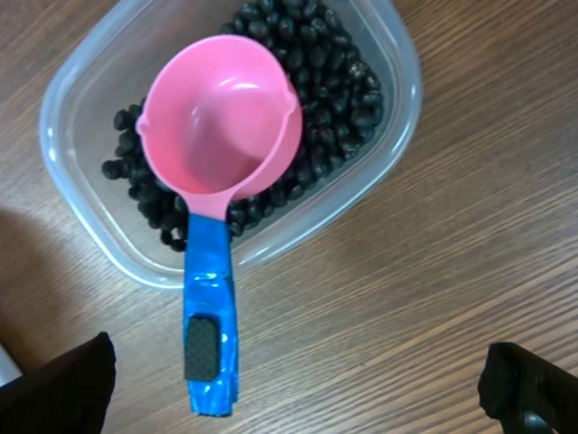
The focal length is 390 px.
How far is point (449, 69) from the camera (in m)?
0.208
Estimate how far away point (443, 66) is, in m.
0.209
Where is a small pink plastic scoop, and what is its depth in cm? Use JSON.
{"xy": [220, 119], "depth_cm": 20.0}
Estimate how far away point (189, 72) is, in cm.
18.2
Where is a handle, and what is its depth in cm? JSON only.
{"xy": [210, 338], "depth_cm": 15.9}
